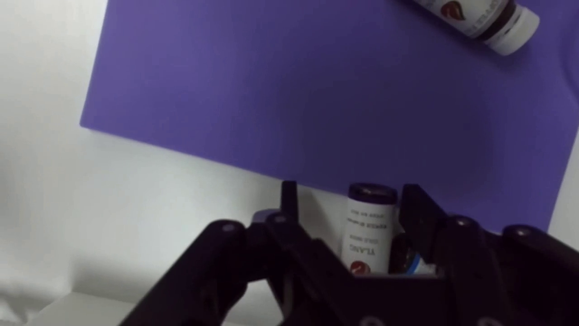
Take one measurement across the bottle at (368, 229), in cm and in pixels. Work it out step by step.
Physical span ≈ 2.3 cm
Endpoints: (344, 226), (392, 232)
Apparent span = √((392 − 344)² + (232 − 226)²) = 48 px
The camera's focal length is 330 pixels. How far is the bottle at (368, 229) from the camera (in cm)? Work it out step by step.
Depth = focal length × physical span ÷ apparent span = 330 × 2.3 ÷ 48 = 15.8 cm
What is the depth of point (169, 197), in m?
0.175
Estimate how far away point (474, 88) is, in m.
0.180
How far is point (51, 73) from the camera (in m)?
0.167
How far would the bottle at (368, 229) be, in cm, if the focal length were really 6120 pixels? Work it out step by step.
Depth = focal length × physical span ÷ apparent span = 6120 × 2.3 ÷ 48 = 293.2 cm
